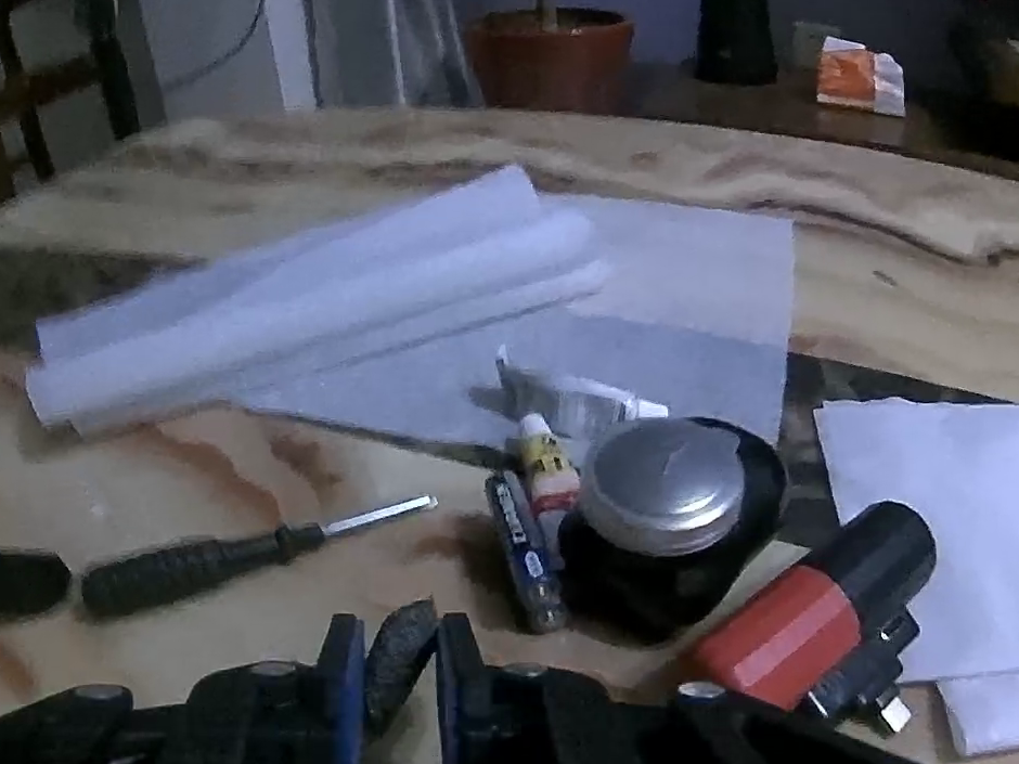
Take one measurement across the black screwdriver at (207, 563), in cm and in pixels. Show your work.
Real size ≈ 10.7 cm
Edges: (80, 600), (434, 498)
Apparent size = √((434 − 80)² + (600 − 498)²) = 368 px
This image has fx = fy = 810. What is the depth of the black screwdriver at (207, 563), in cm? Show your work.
Depth = focal length × real size / apparent size = 810 × 10.7 / 368 = 23.6 cm
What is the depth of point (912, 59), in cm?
102.6
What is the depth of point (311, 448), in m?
0.27
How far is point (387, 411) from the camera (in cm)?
28.0
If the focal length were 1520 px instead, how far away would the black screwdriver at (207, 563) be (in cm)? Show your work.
Depth = focal length × real size / apparent size = 1520 × 10.7 / 368 = 44.2 cm
